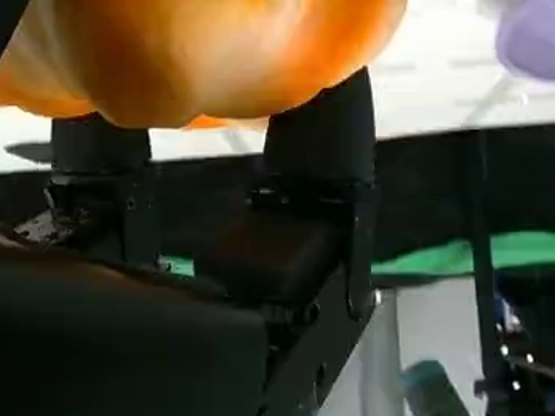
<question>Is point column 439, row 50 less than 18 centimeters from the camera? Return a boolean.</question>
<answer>False</answer>
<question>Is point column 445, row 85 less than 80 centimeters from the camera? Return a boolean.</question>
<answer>True</answer>
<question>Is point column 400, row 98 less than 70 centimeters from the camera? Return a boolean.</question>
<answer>True</answer>
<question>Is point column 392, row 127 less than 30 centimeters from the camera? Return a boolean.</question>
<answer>False</answer>
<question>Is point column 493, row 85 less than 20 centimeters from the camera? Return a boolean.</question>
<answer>False</answer>
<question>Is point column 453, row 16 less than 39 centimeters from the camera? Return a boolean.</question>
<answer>True</answer>
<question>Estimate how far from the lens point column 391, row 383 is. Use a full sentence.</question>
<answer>The depth of point column 391, row 383 is 146.6 centimeters.</answer>
